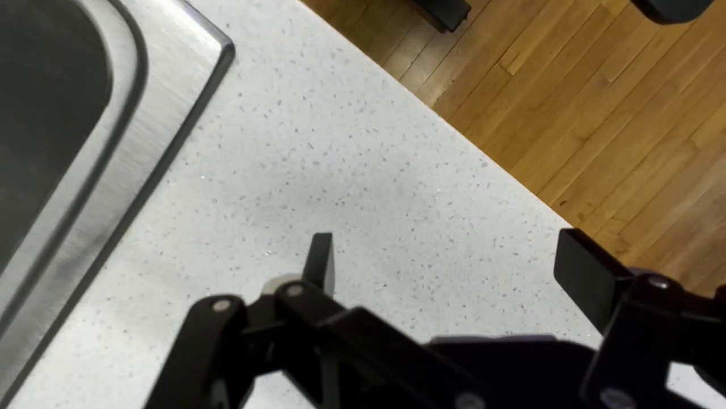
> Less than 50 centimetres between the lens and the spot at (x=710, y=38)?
No.
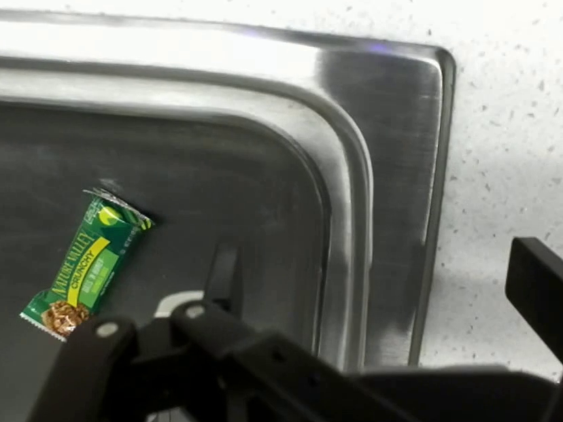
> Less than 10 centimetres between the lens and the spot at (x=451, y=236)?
No.
